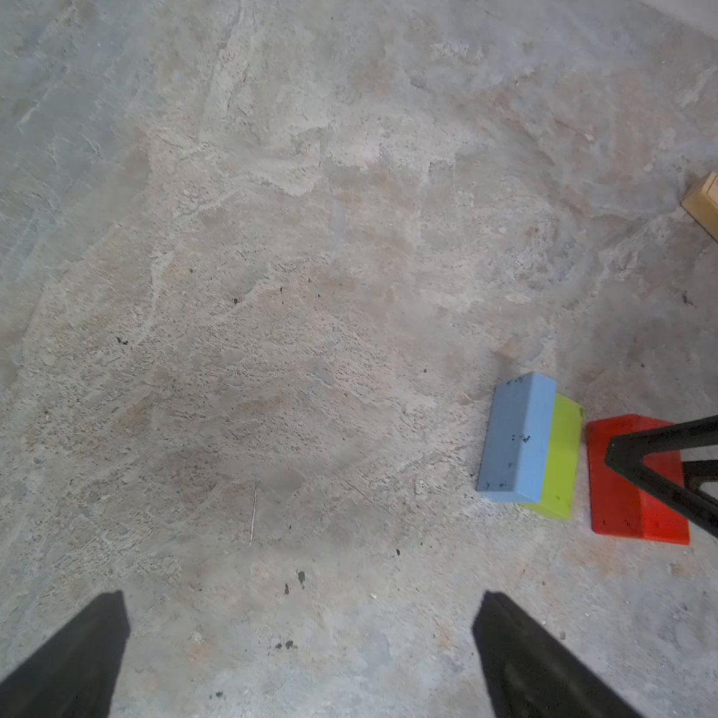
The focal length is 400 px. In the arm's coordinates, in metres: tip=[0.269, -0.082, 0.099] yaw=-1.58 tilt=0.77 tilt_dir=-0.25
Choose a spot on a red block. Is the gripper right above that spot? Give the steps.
Red block: pixel (627, 512)
Spot straight below the gripper: (249, 562)
Gap right in the image ≈ 0.193 m
Gap up in the image ≈ 0.018 m
Image right, in the arm's axes = (cos(yaw), sin(yaw)) = (cos(-1.58), sin(-1.58)) = (-0.009, -1.000)
Image up, in the arm's axes = (-sin(yaw), cos(yaw)) = (1.000, -0.009)
Move = gap right × image right + gap up × image up = 0.193 × (-0.009, -1.000) + 0.018 × (1.000, -0.009) = (0.016, -0.193) m
Goal = tip + move = (0.269, -0.082) + (0.016, -0.193) = (0.285, -0.275) m
Distance to move = √(0.016² + (-0.193)²) = 0.194 m
Lined up (within 0.02 m)? 0.194 ≥ 0.02, so no
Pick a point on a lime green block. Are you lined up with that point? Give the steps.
Lime green block: pixel (552, 507)
Spot straight below the gripper: (249, 562)
Gap right in the image ≈ 0.154 m
Gap up in the image ≈ 0.020 m
Image right, in the arm's axes = (cos(yaw), sin(yaw)) = (cos(-1.58), sin(-1.58)) = (-0.009, -1.000)
Image up, in the arm's axes = (-sin(yaw), cos(yaw)) = (1.000, -0.009)
Move = gap right × image right + gap up × image up = 0.154 × (-0.009, -1.000) + 0.020 × (1.000, -0.009) = (0.019, -0.154) m
Goal = tip + move = (0.269, -0.082) + (0.019, -0.154) = (0.288, -0.236) m
Distance to move = √(0.019² + (-0.154)²) = 0.155 m
Lined up (within 0.02 m)? 0.155 ≥ 0.02, so no
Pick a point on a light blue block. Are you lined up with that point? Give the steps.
Light blue block: pixel (512, 472)
Spot straight below the gripper: (249, 562)
Gap right in the image ≈ 0.124 m
Gap up in the image ≈ 0.036 m
Image right, in the arm's axes = (cos(yaw), sin(yaw)) = (cos(-1.58), sin(-1.58)) = (-0.009, -1.000)
Image up, in the arm's axes = (-sin(yaw), cos(yaw)) = (1.000, -0.009)
Move = gap right × image right + gap up × image up = 0.124 × (-0.009, -1.000) + 0.036 × (1.000, -0.009) = (0.035, -0.124) m
Goal = tip + move = (0.269, -0.082) + (0.035, -0.124) = (0.304, -0.206) m
Distance to move = √(0.035² + (-0.124)²) = 0.129 m
Lined up (within 0.02 m)? 0.129 ≥ 0.02, so no
